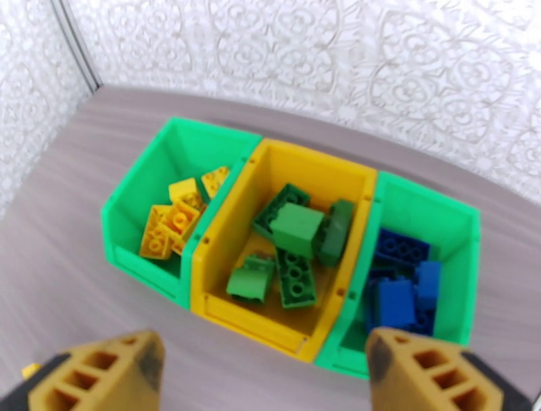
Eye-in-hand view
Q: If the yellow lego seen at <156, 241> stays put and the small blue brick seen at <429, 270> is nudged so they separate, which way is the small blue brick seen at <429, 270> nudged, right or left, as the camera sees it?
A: right
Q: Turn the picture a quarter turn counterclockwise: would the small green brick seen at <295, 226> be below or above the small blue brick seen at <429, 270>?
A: below
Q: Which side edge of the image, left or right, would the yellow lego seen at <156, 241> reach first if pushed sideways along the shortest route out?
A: left
